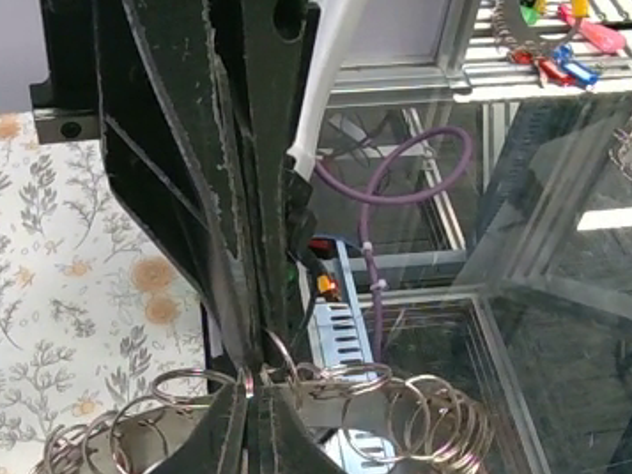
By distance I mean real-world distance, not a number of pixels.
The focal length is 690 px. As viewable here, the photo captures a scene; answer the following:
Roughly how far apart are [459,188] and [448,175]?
2.0 cm

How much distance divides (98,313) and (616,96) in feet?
2.03

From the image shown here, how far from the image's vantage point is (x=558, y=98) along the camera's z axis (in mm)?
811

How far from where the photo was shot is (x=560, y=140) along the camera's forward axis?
2.498 feet

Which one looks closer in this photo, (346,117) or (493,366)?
(493,366)

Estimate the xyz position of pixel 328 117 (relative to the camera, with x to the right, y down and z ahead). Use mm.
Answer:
(12, -128, 768)

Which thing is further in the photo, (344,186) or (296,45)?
(344,186)

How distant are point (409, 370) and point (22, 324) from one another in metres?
0.32

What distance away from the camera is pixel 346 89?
79.1 cm

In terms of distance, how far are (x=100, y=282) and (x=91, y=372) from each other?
92 mm

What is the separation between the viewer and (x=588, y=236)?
2.203 ft

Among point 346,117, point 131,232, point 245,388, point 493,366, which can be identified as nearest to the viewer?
point 245,388

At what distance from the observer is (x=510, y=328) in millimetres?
592

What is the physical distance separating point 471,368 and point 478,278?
9.6 centimetres

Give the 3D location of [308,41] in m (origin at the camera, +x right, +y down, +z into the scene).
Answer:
(-0.002, -0.057, 0.210)

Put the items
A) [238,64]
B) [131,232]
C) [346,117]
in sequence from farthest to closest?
[346,117]
[131,232]
[238,64]

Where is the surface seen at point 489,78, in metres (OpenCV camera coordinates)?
(0.195, -0.177, 0.821)

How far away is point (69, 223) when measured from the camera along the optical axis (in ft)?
2.08

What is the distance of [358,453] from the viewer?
0.50 meters

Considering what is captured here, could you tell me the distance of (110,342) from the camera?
0.55 m

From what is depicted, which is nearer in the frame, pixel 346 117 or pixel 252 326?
pixel 252 326

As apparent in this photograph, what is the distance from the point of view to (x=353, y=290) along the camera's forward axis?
607 mm

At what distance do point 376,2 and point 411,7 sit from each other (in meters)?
0.04
